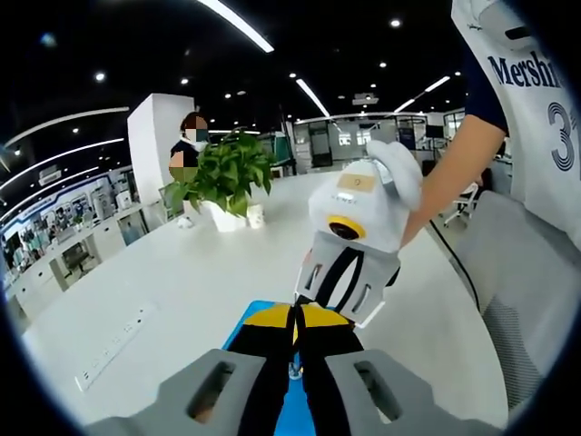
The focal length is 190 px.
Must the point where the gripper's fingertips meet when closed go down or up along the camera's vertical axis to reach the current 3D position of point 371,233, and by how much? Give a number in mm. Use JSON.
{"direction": "up", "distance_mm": 48}

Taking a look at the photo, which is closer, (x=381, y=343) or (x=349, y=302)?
(x=349, y=302)

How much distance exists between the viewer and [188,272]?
41.9 centimetres

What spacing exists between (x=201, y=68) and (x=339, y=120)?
401.9cm

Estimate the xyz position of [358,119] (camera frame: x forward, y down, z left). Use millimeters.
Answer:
(4833, -2905, -1876)

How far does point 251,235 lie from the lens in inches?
23.23

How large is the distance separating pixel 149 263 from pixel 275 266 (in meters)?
0.43

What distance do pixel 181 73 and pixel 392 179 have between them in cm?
361.1

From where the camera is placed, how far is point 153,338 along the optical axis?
213 mm

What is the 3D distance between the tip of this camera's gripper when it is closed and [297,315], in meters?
0.006

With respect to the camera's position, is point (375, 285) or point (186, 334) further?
point (186, 334)

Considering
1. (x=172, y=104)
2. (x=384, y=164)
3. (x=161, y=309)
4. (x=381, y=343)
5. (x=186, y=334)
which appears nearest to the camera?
(x=384, y=164)

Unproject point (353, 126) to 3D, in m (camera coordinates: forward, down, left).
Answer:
(4.924, -2.683, -1.736)

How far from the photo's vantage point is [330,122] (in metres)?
5.00

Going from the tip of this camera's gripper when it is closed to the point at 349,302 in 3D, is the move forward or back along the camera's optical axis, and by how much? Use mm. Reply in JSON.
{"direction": "forward", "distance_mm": 31}

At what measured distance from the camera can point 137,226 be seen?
2744 mm

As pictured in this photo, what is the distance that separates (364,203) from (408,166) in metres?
0.04

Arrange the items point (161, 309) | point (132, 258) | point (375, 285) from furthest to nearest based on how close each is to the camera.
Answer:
point (132, 258)
point (161, 309)
point (375, 285)

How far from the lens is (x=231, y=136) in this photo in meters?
0.57

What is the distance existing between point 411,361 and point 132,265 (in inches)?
30.48

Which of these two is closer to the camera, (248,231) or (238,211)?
(238,211)

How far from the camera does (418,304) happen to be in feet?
0.74

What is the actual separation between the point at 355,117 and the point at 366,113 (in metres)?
0.41

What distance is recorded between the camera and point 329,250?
175 millimetres

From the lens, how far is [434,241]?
0.38m

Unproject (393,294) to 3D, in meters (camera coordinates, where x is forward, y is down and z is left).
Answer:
(0.263, 0.123, -0.162)

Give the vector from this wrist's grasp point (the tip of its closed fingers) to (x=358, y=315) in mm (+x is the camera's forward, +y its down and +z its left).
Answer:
(23, 22, -50)
